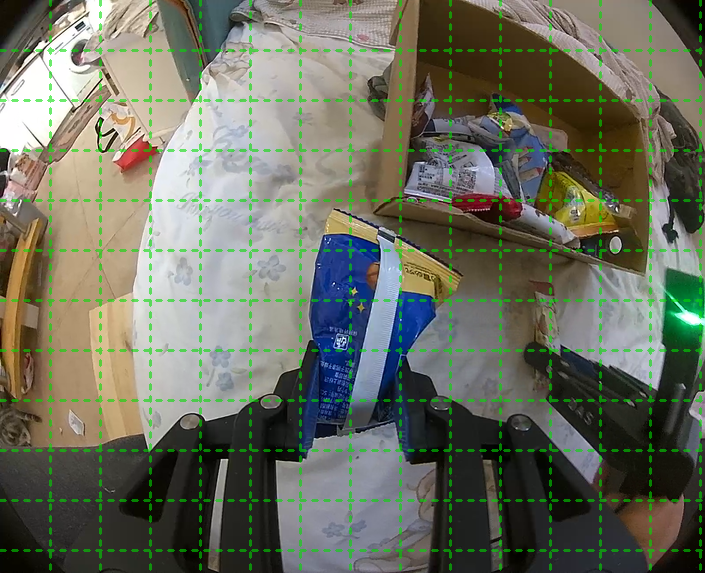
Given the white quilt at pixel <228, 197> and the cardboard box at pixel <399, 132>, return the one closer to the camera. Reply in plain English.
The cardboard box is nearer.
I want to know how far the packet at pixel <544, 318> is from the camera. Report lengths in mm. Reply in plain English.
Its depth is about 184 mm.
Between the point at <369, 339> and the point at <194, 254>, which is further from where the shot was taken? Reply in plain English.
My answer is the point at <194, 254>.
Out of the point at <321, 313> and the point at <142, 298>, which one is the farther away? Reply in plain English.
The point at <142, 298> is more distant.
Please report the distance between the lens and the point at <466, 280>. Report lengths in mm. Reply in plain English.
213 mm, roughly.
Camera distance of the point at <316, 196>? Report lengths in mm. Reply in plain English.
217 mm, roughly.
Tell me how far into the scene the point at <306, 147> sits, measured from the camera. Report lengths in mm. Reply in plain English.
It's 235 mm away.
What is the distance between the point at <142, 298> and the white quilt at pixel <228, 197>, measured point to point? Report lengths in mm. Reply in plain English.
Estimated: 119 mm.
